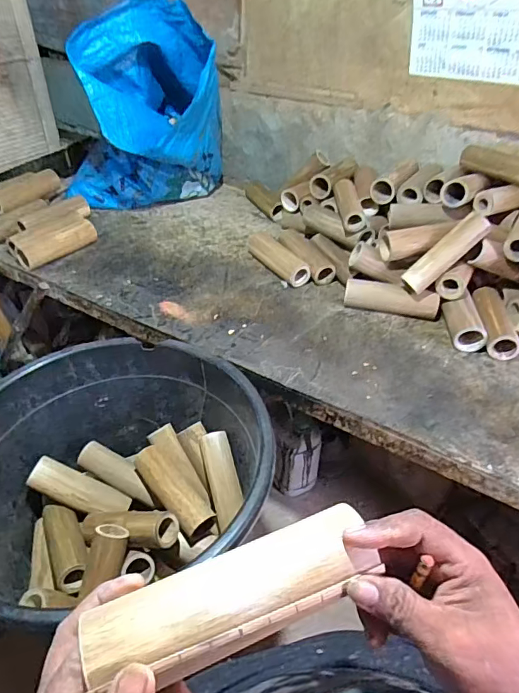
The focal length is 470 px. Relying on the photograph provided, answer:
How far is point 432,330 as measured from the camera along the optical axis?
924 mm

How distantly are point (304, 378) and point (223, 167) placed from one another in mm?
928

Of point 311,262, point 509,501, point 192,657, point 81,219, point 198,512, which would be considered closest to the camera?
point 192,657

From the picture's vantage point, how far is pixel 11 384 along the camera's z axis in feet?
2.590

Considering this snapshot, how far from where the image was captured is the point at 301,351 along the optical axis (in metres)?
0.854

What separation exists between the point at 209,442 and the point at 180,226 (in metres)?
0.631

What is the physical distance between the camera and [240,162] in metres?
1.423

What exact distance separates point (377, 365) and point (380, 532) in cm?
57.5

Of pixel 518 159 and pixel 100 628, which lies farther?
pixel 518 159

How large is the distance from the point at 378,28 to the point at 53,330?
1.202m

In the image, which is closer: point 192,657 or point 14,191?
point 192,657

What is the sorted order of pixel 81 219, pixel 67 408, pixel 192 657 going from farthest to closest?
pixel 81 219, pixel 67 408, pixel 192 657

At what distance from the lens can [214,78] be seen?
1.074m

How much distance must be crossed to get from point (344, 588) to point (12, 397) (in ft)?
2.292

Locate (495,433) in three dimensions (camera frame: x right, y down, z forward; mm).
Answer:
(360, 132, 713)

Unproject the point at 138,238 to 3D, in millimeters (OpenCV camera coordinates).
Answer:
(-302, -269, 1171)

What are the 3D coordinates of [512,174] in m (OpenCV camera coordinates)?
(0.510, -0.346, 0.946)

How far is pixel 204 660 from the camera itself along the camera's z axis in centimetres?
25.6

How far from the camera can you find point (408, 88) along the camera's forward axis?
1.120 metres

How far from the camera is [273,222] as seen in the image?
126.5 cm

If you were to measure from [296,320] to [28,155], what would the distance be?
975 millimetres

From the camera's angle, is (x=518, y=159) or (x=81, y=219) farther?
(x=81, y=219)

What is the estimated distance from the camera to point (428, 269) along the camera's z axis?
900mm
